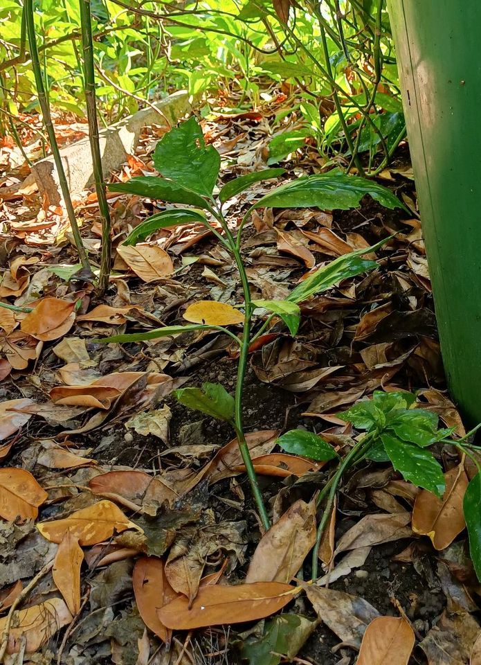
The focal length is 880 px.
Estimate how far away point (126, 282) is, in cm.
118.4
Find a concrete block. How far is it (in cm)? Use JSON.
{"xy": [109, 148], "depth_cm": 164.3}
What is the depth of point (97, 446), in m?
0.887
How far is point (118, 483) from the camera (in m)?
0.819
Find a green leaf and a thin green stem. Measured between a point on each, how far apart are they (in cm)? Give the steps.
Green leaf: pixel (327, 192), depth ≈ 73.4 cm
Thin green stem: pixel (331, 494), depth ≈ 74.3 cm
Difference across the image ≈ 25.2 cm
Depth difference = 74.3 − 73.4 = 0.9 cm
Total distance = √(difference across the image² + depth difference²) = √(25.2² + 0.9²) = 25.2 cm
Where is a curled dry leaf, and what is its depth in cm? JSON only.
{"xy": [227, 605], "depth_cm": 69.5}
